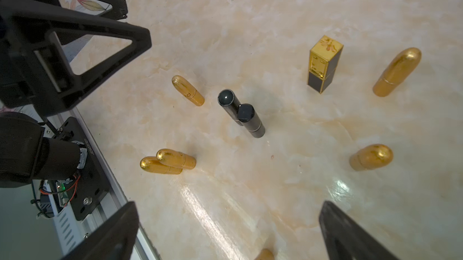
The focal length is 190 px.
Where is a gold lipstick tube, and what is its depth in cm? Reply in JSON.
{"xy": [405, 61], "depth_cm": 17.1}
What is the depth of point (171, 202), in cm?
26.9
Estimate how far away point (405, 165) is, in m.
0.20
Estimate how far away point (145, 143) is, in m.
0.32
